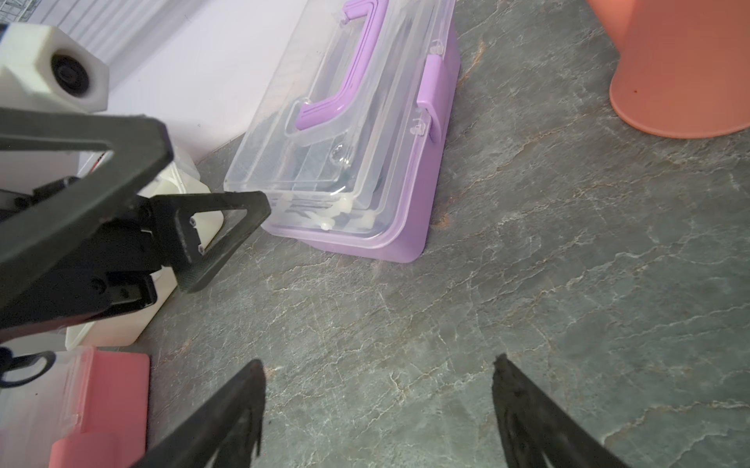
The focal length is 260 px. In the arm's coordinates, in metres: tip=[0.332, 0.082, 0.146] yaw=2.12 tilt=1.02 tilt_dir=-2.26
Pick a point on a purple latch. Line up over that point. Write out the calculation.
Purple latch: pixel (432, 97)
Going straight down, the gripper lands at: (458, 377)
Gap right in the picture: about 0.022 m (measured parallel to the ground, though from here the point appears left of the landing spot)
Gap up in the picture: about 0.191 m
Picture right, in the arm's axes = (cos(yaw), sin(yaw)) = (cos(2.12), sin(2.12)) = (-0.522, 0.853)
Picture up, in the arm's axes = (-sin(yaw), cos(yaw)) = (-0.853, -0.522)
Move = gap right * picture right + gap up * picture up = 0.022 * (-0.522, 0.853) + 0.191 * (-0.853, -0.522) = (-0.174, -0.081) m
Goal = tip + move = (0.332, 0.082) + (-0.174, -0.081) = (0.158, 0.001) m
Length of the move = sqrt((-0.174)^2 + (-0.081)^2) = 0.192 m
Lined up to begin with (within 0.02 m)? 0.192 >= 0.02, so no
